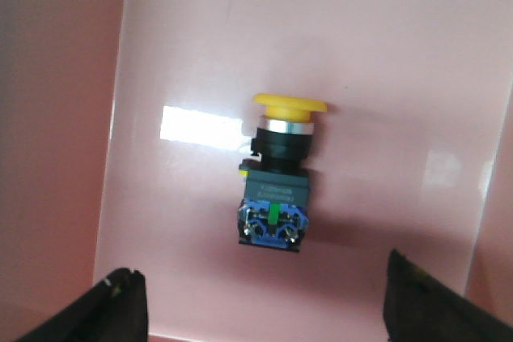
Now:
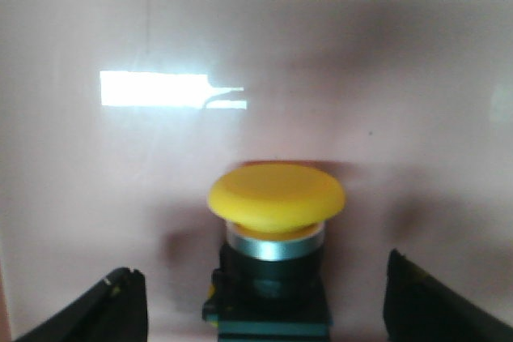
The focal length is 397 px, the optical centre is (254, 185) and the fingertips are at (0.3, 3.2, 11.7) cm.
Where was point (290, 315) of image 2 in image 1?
[288, 172]
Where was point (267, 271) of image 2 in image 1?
[279, 139]
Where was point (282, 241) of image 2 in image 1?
[290, 122]
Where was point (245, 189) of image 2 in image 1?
[272, 92]
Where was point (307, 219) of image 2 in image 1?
[305, 107]
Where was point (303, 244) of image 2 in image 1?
[301, 127]
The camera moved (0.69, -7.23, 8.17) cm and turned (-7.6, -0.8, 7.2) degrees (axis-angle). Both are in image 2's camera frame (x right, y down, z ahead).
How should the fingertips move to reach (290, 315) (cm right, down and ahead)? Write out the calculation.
Match in image 1: (288, 172)
Lens distortion: small
Corrected for the turn = (288, 172) rotated by (7.6, 0.8, -7.2) degrees = (289, 114)
Shift in y = 114 − 315 = -201 px
Pixels from centre = 114 − 185 = -71 px
Depth = (focal length × move down − pixels from centre × move ahead) ÷ shift = (397 × (-7.23) − (-71) × 8.17) ÷ (-201) = (-2870.31 − (-580.07)) ÷ (-201) = -2290.24 ÷ (-201) = 11.4 cm
Right of the camera = (x − centre x) × depth ÷ focal length = (290 − 254) × 11.4 ÷ 397 = 1.0 cm
Down from the camera = (y − centre y) × depth ÷ focal length = (315 − 185) × 11.4 ÷ 397 = 3.7 cm
From the fingertips = (right, down, depth) − fingertips = (1.0, 3.7, 11.4) − (0.3, 3.2, 11.7) = (0.7, 0.5, -0.3) cm
Between the fingers? yes
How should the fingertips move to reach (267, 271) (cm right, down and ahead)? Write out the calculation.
Match in image 1: (279, 139)
Lens distortion: small
Corrected for the turn = (279, 139) rotated by (7.6, 0.8, -7.2) degrees = (276, 81)
Shift in y = 81 − 271 = -190 px
Pixels from centre = 81 − 185 = -104 px
Depth = (focal length × move down − pixels from centre × move ahead) ÷ shift = (397 × (-7.23) − (-104) × 8.17) ÷ (-190) = (-2870.31 − (-849.68)) ÷ (-190) = -2020.63 ÷ (-190) = 10.6 cm
Right of the camera = (x − centre x) × depth ÷ focal length = (267 − 254) × 10.6 ÷ 397 = 0.3 cm
Down from the camera = (y − centre y) × depth ÷ focal length = (271 − 185) × 10.6 ÷ 397 = 2.3 cm
From the fingertips = (right, down, depth) − fingertips = (0.3, 2.3, 10.6) − (0.3, 3.2, 11.7) = (0.0, -0.9, -1.1) cm
Between the fingers? maybe
